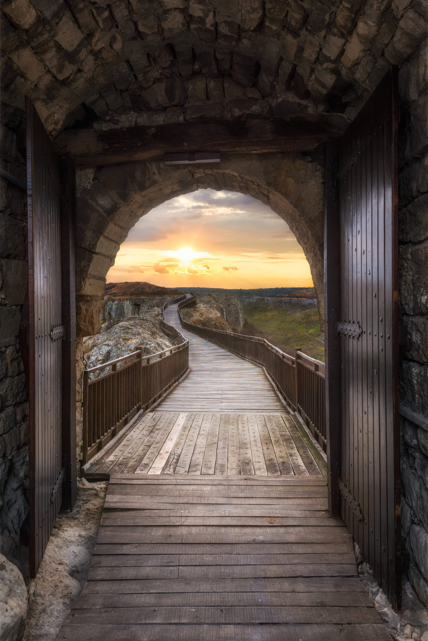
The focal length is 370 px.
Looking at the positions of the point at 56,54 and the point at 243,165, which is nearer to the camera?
the point at 56,54

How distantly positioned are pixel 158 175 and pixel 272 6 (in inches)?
60.1

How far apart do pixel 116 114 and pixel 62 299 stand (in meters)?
1.70

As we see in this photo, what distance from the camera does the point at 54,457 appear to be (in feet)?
9.70

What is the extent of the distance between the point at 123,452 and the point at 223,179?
3.29 meters

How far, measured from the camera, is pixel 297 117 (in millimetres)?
3021

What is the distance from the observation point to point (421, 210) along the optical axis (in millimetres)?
2094

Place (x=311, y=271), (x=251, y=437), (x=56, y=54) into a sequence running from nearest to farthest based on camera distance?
(x=56, y=54)
(x=311, y=271)
(x=251, y=437)

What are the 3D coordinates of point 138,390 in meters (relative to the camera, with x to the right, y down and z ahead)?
(-1.24, 1.14, 5.99)

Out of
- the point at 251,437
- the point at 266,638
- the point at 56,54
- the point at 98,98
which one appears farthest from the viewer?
the point at 251,437

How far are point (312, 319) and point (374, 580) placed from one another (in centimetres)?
3373

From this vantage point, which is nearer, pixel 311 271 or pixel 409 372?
pixel 409 372

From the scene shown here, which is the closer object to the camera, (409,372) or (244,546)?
(409,372)

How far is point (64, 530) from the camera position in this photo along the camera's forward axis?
9.86 ft

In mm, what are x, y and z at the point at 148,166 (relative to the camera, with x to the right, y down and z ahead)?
(-609, -1436, 3414)

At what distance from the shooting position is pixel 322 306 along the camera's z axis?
137 inches

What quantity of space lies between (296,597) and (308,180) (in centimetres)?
318

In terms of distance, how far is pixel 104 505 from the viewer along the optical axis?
3.24 metres

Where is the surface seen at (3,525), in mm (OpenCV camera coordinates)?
(-1341, 1306, 2338)

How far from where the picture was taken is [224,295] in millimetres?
44375

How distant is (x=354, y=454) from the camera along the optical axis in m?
2.83

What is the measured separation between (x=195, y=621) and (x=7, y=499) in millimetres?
1419

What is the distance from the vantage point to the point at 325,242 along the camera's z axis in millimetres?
3215
